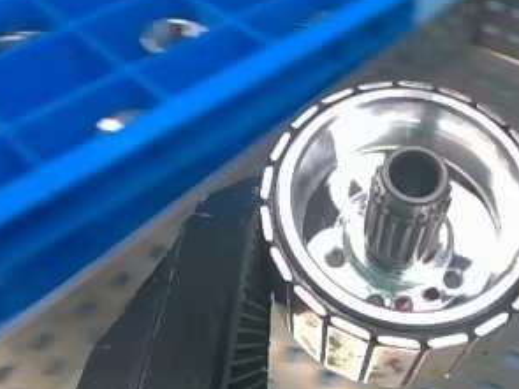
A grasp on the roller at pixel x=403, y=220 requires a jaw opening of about 38 mm.
